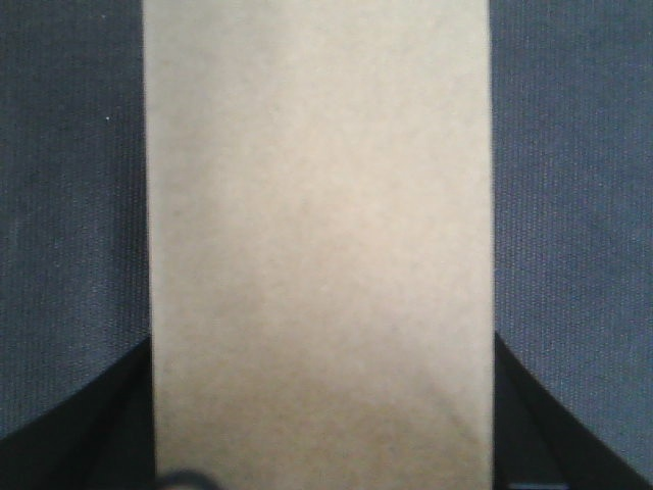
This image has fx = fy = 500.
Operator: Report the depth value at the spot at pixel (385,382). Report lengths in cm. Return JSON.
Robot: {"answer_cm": 7.5}
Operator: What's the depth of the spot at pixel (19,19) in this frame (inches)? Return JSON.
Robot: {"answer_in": 8.8}
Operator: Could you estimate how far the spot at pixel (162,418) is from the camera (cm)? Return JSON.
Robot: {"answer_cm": 7.6}
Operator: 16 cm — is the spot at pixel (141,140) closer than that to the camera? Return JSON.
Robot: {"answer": false}
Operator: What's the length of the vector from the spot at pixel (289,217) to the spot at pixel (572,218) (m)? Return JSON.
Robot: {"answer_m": 0.202}
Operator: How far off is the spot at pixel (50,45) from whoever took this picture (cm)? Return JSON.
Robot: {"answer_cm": 22.3}
